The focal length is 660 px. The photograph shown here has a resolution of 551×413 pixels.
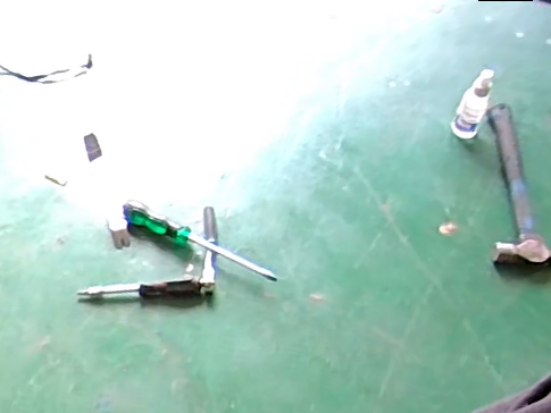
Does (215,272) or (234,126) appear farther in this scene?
(234,126)

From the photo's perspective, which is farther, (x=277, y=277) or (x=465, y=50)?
(x=465, y=50)

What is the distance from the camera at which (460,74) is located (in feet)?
4.026

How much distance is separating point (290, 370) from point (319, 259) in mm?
185

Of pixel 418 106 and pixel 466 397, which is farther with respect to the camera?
pixel 418 106

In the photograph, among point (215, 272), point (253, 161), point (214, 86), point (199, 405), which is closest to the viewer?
point (199, 405)

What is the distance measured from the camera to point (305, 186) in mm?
1085

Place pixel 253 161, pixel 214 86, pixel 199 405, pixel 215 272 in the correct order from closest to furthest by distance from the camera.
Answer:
pixel 199 405 → pixel 215 272 → pixel 253 161 → pixel 214 86

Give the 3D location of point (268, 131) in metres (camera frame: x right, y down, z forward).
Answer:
(-0.012, -0.133, 1.172)

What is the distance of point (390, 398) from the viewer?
2.895ft

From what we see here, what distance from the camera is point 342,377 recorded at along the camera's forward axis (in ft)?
2.945

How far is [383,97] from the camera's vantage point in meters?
1.184

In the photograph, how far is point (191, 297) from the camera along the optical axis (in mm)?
946

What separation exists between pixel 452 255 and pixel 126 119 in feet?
1.931

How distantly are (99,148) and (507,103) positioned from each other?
721 mm

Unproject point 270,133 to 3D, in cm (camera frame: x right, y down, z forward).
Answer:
(-0.8, -12.9, 116.7)

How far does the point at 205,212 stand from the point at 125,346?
0.242 meters

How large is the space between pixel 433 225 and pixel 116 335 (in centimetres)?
52.0

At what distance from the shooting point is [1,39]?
3.989ft

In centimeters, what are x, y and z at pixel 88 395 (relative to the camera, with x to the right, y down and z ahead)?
(-24.3, 24.6, 85.1)

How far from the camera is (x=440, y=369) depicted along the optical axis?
0.913 meters

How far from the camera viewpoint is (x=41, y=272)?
37.47 inches

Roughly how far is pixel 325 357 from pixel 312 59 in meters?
0.613
